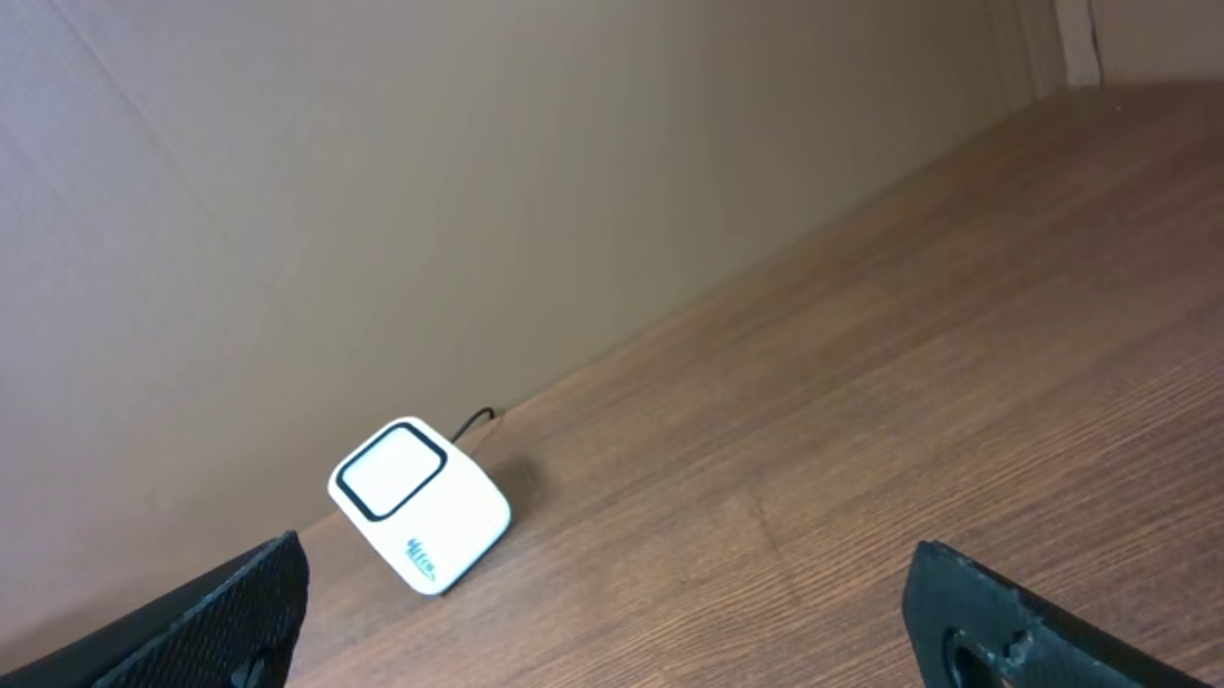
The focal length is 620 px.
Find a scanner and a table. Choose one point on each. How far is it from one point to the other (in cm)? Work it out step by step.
Scanner: pixel (417, 505), depth ≈ 43.8 cm
Table: pixel (861, 383), depth ≈ 39.7 cm
Offset in the image plane ≈ 31.0 cm
Depth offset = 43.8 − 39.7 = 4.1 cm
Distance = √(offset in the image plane² + depth offset²) = √(31.0² + 4.1²) = 31.3 cm
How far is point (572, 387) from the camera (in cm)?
61.2
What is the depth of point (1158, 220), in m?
0.38
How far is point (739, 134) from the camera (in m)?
0.58
